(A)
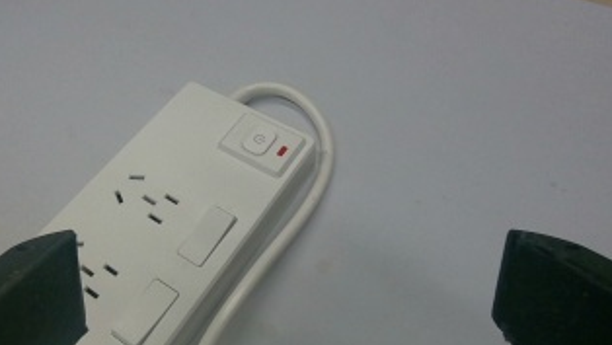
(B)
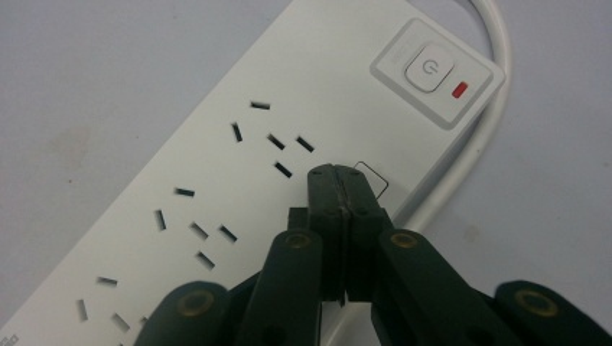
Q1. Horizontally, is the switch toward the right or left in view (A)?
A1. left

